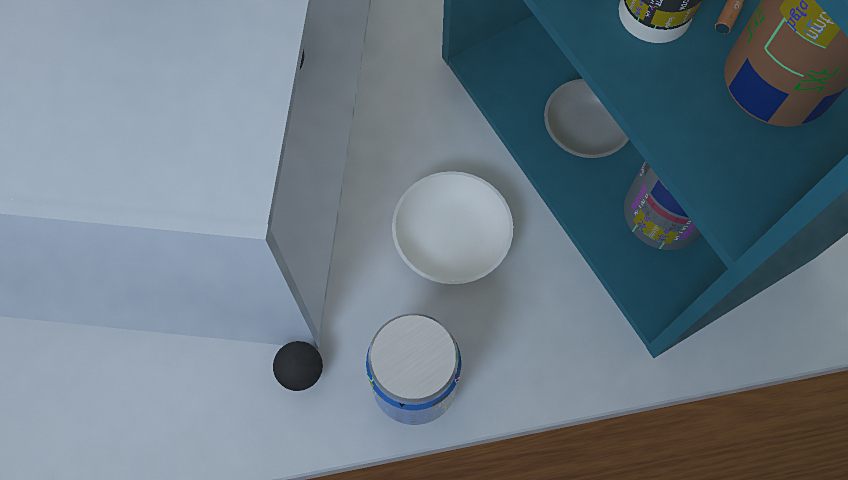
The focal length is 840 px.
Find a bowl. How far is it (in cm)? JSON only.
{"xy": [582, 122], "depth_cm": 76.3}
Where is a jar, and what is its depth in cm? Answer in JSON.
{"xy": [413, 368], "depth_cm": 60.0}
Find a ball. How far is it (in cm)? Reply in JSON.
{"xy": [297, 366], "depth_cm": 65.8}
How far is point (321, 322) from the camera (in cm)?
70.6
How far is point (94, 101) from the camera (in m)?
0.496
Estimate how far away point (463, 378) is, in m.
0.694
